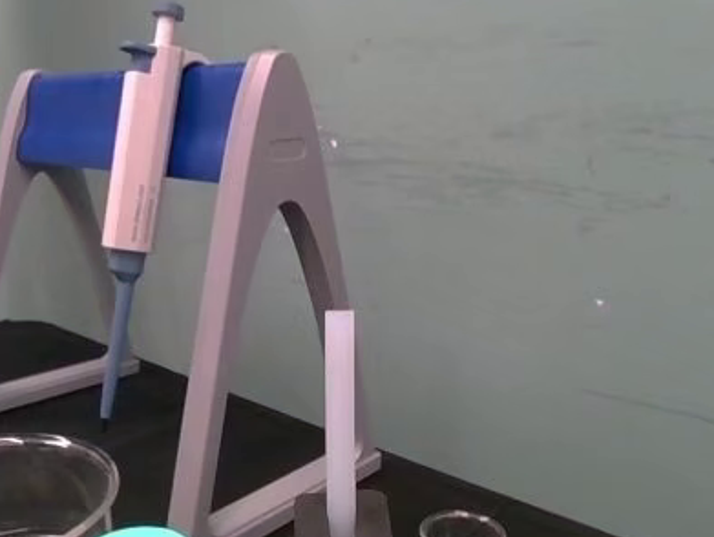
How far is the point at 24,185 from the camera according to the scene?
551mm

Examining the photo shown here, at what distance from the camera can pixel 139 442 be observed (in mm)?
522

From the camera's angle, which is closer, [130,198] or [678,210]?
[130,198]

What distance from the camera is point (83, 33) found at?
1118 millimetres

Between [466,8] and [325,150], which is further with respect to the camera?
[325,150]

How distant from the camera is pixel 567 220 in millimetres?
683

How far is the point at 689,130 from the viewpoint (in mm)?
604

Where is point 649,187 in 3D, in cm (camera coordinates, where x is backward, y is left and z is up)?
(-63.3, -24.8, 7.0)

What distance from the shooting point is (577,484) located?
0.73 m

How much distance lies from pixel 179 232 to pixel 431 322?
1.405 feet

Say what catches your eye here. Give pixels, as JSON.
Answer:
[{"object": "rod", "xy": [340, 408]}]

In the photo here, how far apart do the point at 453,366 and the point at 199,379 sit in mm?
459

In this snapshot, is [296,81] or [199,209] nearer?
[296,81]

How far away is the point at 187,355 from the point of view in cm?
107.6

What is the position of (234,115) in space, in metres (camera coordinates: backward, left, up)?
(-0.374, 0.065, 0.080)

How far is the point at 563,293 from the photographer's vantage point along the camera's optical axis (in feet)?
2.29

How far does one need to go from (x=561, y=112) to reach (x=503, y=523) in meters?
0.38

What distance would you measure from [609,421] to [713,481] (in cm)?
9.6
